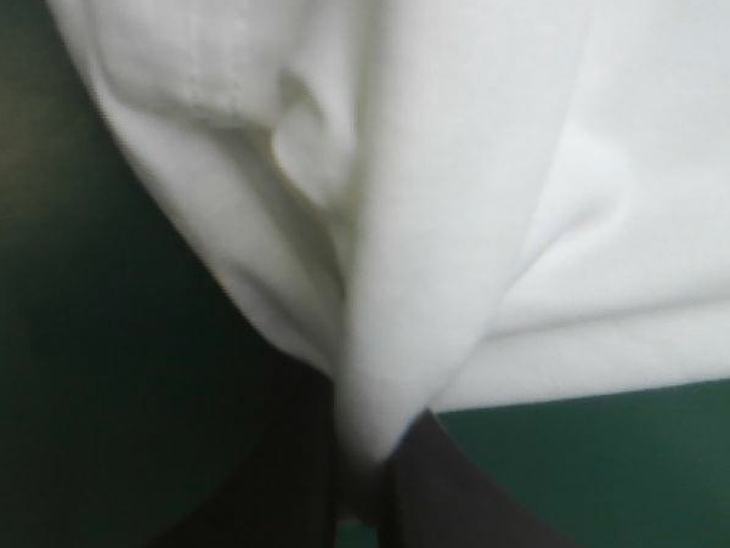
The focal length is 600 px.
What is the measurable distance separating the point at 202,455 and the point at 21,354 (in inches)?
1.55

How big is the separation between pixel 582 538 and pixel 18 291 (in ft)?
0.440

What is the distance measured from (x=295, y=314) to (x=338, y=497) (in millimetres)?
31

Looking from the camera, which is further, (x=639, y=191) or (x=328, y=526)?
(x=639, y=191)

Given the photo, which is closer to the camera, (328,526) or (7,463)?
(328,526)

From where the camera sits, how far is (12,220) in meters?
0.097

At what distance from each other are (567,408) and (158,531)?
3.61 inches

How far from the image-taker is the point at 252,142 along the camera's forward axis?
0.310 feet

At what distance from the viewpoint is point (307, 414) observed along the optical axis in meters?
0.095

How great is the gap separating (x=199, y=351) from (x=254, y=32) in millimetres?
60

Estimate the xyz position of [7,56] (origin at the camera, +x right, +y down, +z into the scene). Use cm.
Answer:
(-5.2, -3.2, 8.6)

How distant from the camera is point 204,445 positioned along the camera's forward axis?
0.404 ft

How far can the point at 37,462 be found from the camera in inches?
4.75

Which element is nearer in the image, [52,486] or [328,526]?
[328,526]

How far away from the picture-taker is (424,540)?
0.211 feet

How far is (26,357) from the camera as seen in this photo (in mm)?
110

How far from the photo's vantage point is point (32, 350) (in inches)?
4.31

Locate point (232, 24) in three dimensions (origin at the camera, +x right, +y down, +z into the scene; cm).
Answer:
(-1.8, -3.4, 8.0)

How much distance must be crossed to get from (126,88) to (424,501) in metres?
0.071

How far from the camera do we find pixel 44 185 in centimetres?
9.6

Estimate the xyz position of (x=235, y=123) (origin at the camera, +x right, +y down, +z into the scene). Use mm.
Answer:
(-20, -23, 91)
